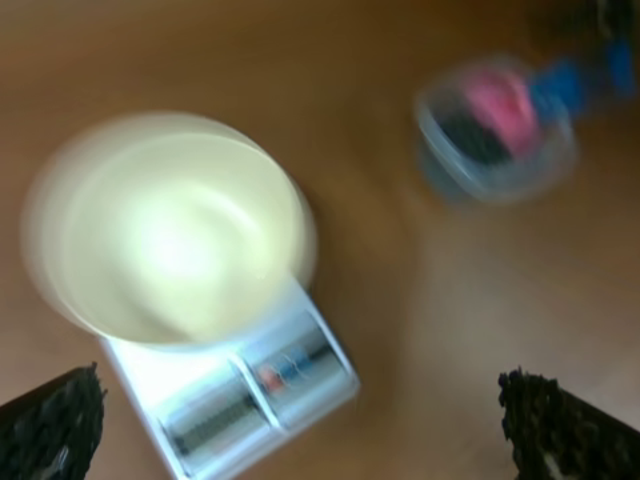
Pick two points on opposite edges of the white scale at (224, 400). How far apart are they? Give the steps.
Actual span: about 15.1 cm
Edge pixels: (143, 421), (326, 327)
Span in the image = sqrt((326 - 143)^2 + (421 - 327)^2) = 206 px
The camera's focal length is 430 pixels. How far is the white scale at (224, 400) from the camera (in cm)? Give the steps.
Distance from the camera = focal length * actual span / span in the image = 430 * 15.1 / 206 = 31.5 cm
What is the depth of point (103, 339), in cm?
33.9
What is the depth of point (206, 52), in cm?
47.9
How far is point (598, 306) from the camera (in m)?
0.442
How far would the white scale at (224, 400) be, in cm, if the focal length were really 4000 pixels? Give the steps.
Distance from the camera = focal length * actual span / span in the image = 4000 * 15.1 / 206 = 293.2 cm
